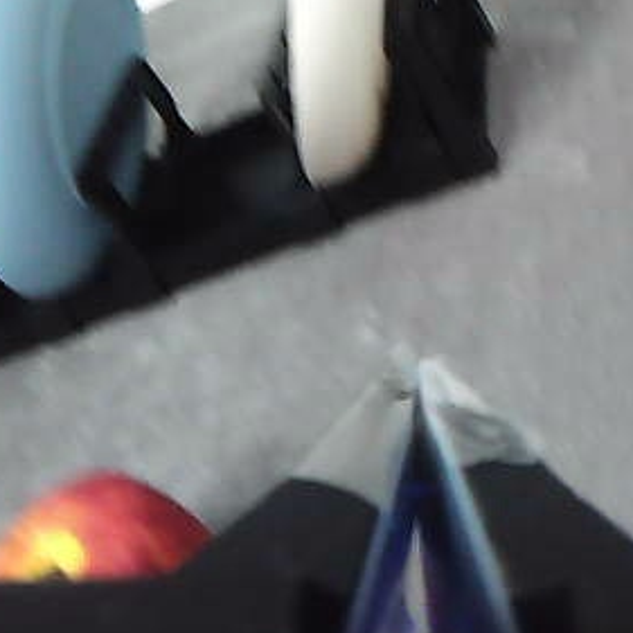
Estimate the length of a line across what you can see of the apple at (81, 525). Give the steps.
Actual span ≈ 5.9 cm
Endpoints: (10, 529), (199, 521)
Span in the image = sqrt((199 - 10)^2 + (529 - 521)^2) = 189 px
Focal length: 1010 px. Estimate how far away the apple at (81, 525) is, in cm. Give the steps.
Depth = focal length * actual span / span in the image = 1010 * 5.9 / 189 = 31.5 cm
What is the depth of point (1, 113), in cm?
41.0
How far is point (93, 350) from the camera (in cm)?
50.0
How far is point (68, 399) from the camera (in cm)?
47.7
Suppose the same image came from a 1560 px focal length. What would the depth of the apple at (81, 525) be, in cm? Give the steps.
Depth = focal length * actual span / span in the image = 1560 * 5.9 / 189 = 48.7 cm
